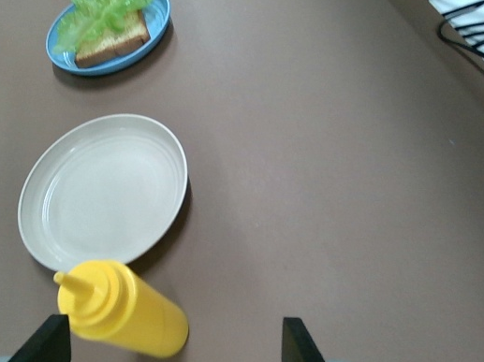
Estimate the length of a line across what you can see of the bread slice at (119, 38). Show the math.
True size ≈ 11.5 cm
Edge pixels: (78, 66), (145, 22)
Apparent size = √((145 - 78)² + (66 - 22)²) = 80 px
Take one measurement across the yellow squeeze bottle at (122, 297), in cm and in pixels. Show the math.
True size ≈ 4.4 cm
Edge pixels: (111, 343), (130, 270)
Apparent size = √((130 - 111)² + (343 - 270)²) = 75 px
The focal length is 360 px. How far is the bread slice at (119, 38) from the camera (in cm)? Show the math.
Depth = focal length × true size / apparent size = 360 × 11.5 / 80 = 51.8 cm
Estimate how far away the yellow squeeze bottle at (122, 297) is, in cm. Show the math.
Depth = focal length × true size / apparent size = 360 × 4.4 / 75 = 21.1 cm
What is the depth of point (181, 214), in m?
0.386
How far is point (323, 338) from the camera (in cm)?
30.0
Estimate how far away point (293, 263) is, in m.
0.335
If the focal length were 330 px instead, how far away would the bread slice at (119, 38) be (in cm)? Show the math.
Depth = focal length × true size / apparent size = 330 × 11.5 / 80 = 47.4 cm
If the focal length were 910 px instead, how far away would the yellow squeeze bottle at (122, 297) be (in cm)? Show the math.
Depth = focal length × true size / apparent size = 910 × 4.4 / 75 = 53.4 cm
